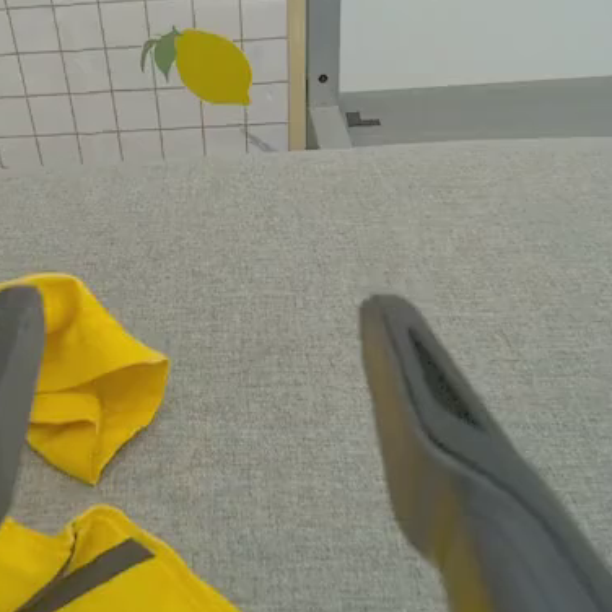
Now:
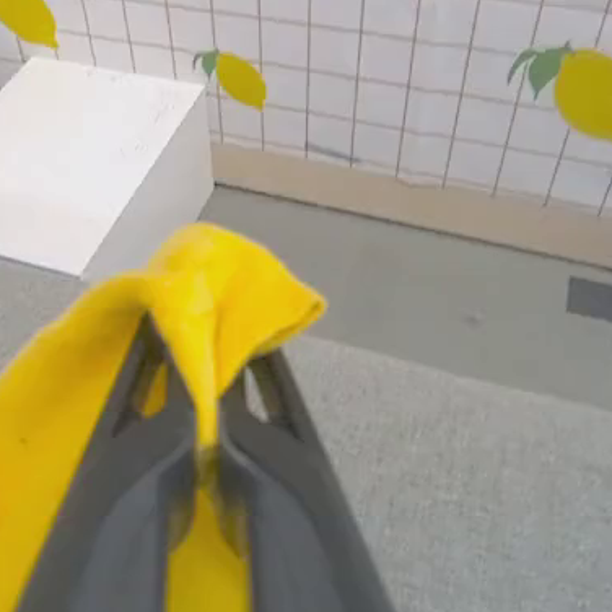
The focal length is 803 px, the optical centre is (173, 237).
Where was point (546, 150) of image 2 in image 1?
[190, 124]
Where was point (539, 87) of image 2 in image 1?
[166, 70]
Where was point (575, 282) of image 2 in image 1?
hidden
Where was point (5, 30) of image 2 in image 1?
out of view
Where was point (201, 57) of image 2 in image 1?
out of view
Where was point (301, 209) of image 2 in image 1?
hidden
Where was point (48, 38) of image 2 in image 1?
out of view
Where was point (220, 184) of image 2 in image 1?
out of view
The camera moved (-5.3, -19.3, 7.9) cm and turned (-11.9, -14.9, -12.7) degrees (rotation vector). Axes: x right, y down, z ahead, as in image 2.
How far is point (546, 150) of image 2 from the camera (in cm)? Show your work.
Match in image 1: (190, 124)
Lens distortion: small
Corrected for the turn = (190, 124) rotated by (11.9, 14.9, 12.7) degrees = (458, -31)
Disparity in y = -31 − 150 = -181 px
Pixels from centre = -31 − 237 = -268 px
Depth = (focal length × move down − pixels from centre × move ahead) ÷ disparity = (803 × (-19.3) − (-268) × 7.9) ÷ (-181) = (-15497.9 − (-2117.2)) ÷ (-181) = -13380.7 ÷ (-181) = 73.9 cm
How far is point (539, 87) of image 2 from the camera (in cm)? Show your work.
Match in image 1: (166, 70)
Lens distortion: small
Corrected for the turn = (166, 70) rotated by (11.9, 14.9, 12.7) degrees = (447, -97)
Disparity in y = -97 − 87 = -184 px
Pixels from centre = -97 − 237 = -334 px
Depth = (focal length × move down − pixels from centre × move ahead) ÷ disparity = (803 × (-19.3) − (-334) × 7.9) ÷ (-184) = (-15497.9 − (-2638.6)) ÷ (-184) = -12859.3 ÷ (-184) = 69.9 cm
